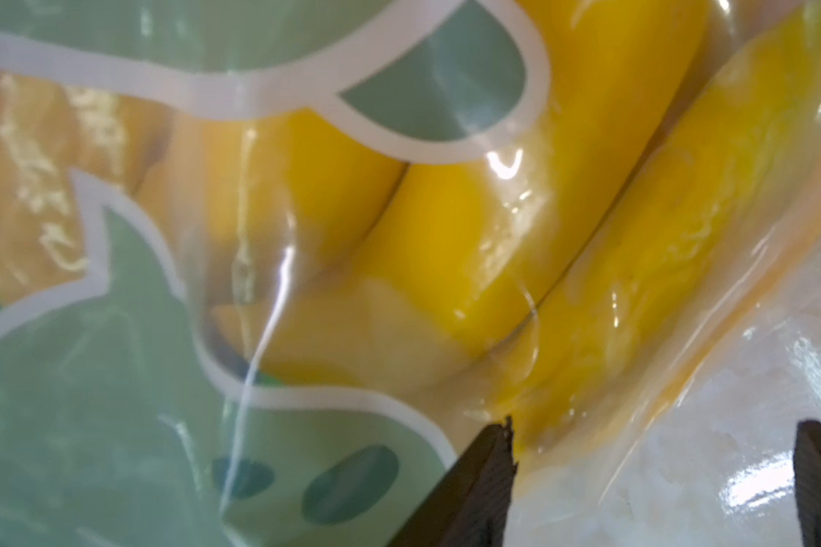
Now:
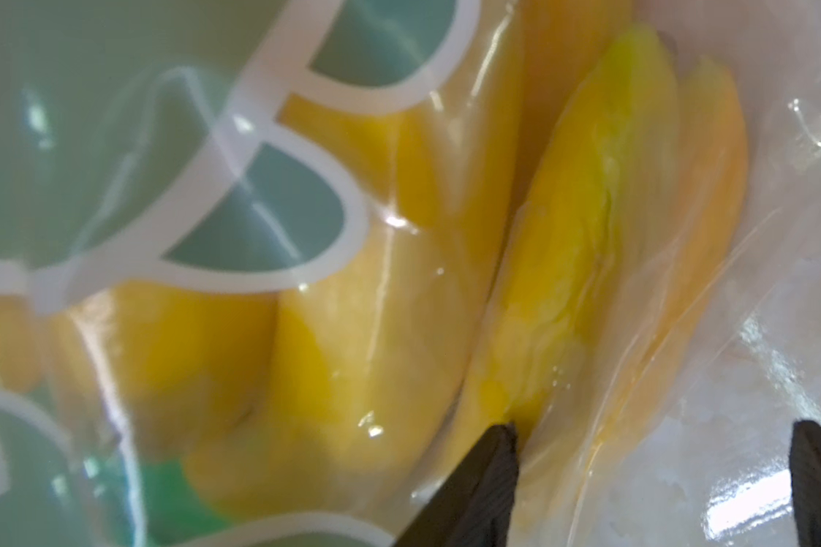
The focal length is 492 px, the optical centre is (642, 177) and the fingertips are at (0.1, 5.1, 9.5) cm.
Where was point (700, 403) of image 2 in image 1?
[759, 356]
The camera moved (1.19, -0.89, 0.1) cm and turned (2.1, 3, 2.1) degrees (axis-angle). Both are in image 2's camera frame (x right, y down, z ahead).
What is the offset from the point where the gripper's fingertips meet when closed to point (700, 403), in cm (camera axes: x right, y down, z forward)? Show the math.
Match in image 1: (759, 356)
Lens distortion: small
Without the rotation = (759, 356) rotated by (-2.1, -3, -2.1) degrees = (740, 371)
Parallax in x = 740 − 700 = 40 px
Pixels from centre = 740 − 642 = 98 px
Depth = (focal length × move right − pixels from centre × move ahead) / parallax = (492 × 1.19 − 98 × 0.1) / 40 = (585.48 − 9.8) / 40 = 575.68 / 40 = 14.4 cm
Right of the camera ≈ 1.7 cm
Down from the camera ≈ 6.2 cm
Offset = (right, down, depth) − fingertips = (1.7, 6.2, 14.4) − (0.1, 5.1, 9.5) = (1.6, 1.1, 4.9) cm
If I closed now, would that point be between the fingertips? no
